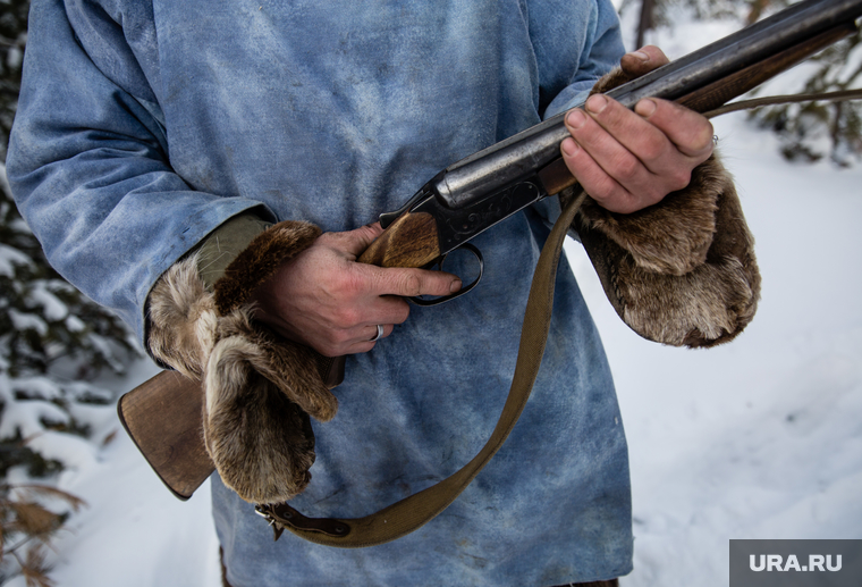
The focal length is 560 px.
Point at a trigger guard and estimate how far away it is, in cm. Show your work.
Position in the image: (459, 291)
Endpoints: (416, 304), (481, 252)
Size in the image = sqrt((481 - 416)^2 + (304 - 252)^2) = 83 px
Actual size: about 7.0 cm
Distance = focal length * actual size / size in the image = 560 * 7.0 / 83 = 47.2 cm
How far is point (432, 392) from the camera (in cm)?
49.7
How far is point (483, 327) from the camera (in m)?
0.491
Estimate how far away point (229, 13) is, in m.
0.425
